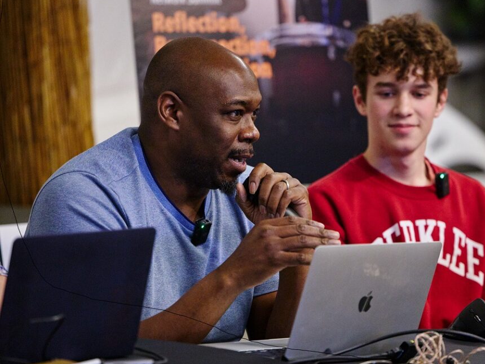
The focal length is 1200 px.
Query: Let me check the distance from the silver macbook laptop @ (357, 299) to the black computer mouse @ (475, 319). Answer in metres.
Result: 0.28
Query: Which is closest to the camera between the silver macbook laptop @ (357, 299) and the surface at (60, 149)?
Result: silver macbook laptop @ (357, 299)
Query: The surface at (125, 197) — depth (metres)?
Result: 2.02
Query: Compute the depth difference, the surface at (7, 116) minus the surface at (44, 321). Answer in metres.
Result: 0.39
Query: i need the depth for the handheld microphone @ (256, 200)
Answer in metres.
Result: 2.10
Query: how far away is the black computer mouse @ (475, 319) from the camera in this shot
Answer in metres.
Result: 2.00
